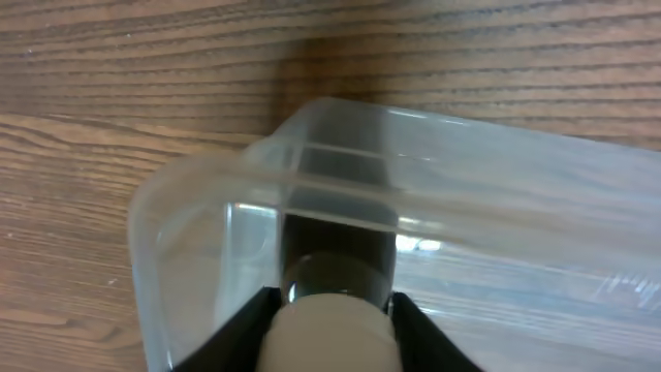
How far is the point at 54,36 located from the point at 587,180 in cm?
24.9

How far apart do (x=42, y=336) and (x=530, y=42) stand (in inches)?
15.09

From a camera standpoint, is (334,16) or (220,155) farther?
(220,155)

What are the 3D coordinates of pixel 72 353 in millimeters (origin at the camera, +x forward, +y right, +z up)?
(275, -215, -138)

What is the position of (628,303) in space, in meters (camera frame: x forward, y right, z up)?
(0.175, 0.156, -0.061)

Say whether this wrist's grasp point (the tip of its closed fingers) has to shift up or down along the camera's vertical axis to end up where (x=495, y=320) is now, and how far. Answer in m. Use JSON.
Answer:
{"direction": "down", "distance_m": 0.044}

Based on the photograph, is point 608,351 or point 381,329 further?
point 608,351

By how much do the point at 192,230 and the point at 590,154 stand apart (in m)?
0.200

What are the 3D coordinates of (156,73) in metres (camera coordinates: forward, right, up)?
(0.153, -0.081, 0.052)

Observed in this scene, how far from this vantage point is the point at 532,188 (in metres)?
0.153

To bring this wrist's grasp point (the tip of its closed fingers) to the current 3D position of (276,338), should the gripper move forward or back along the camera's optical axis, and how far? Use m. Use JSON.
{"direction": "back", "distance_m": 0.026}

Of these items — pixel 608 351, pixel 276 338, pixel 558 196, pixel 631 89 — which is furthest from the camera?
pixel 608 351

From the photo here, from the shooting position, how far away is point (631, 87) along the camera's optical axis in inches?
5.06

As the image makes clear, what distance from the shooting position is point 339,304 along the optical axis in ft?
0.233

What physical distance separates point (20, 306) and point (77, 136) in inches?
6.92

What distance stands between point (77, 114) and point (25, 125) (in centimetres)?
3.5

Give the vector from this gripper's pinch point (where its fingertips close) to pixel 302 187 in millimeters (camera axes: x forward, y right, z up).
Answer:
(69, -14, 33)

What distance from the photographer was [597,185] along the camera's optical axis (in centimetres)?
14.8

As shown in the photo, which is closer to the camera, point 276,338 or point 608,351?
point 276,338

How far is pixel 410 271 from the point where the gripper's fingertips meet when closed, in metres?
0.102

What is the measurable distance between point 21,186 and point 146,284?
9.3 cm

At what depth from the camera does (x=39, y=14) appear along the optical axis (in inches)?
5.83

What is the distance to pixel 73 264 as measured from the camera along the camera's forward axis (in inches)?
8.76

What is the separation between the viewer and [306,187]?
16.4 cm

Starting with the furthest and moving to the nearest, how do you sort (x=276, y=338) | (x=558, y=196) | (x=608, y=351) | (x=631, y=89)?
(x=608, y=351)
(x=558, y=196)
(x=631, y=89)
(x=276, y=338)

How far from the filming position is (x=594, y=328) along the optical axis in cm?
18.6

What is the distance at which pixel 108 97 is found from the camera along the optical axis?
16.2 centimetres
